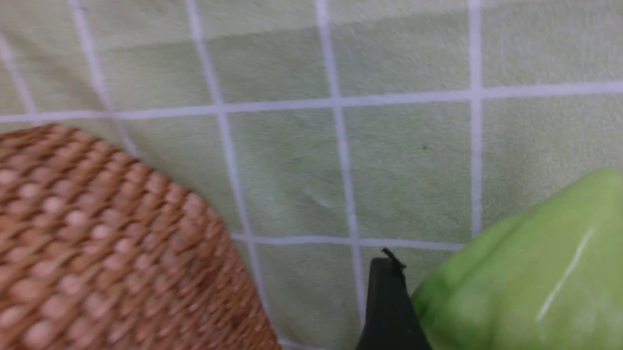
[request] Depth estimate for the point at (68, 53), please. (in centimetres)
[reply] approximately 15.2 centimetres
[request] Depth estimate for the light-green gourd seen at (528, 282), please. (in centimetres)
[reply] approximately 11.7 centimetres
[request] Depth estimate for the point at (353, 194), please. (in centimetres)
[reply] approximately 14.3 centimetres
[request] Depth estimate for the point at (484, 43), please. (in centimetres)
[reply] approximately 11.5 centimetres
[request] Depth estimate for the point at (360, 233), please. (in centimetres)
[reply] approximately 14.8 centimetres
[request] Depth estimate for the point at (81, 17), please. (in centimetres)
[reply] approximately 14.5 centimetres
